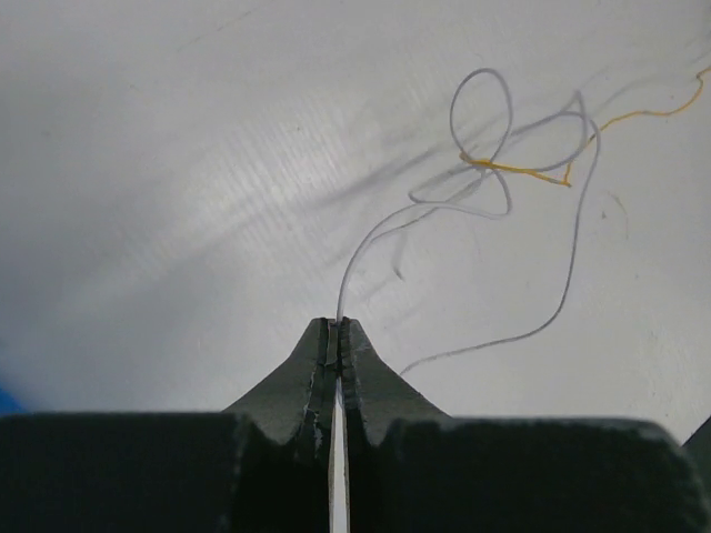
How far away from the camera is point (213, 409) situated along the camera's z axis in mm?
244

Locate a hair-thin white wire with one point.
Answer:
(353,261)

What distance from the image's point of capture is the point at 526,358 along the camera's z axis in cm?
32.2

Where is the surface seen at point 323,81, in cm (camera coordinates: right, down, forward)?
(-1.6, -9.3, 24.2)

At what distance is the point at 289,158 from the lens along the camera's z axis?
240 millimetres

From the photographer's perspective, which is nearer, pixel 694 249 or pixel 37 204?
pixel 37 204

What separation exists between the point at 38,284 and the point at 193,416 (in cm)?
21.3

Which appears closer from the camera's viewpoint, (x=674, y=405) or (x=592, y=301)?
(x=592, y=301)

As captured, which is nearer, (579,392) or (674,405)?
(579,392)

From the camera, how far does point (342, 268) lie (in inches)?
10.25

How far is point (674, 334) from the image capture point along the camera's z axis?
0.38 metres

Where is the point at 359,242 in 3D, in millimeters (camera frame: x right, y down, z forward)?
(2, -13, 262)

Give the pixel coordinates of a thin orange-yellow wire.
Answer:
(523,171)

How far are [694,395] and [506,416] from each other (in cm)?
20.1

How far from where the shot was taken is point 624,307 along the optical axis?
35.3 centimetres

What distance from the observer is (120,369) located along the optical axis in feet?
0.73

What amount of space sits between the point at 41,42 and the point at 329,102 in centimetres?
12.6

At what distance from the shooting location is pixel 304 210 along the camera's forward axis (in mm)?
248

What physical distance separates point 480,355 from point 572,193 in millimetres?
122
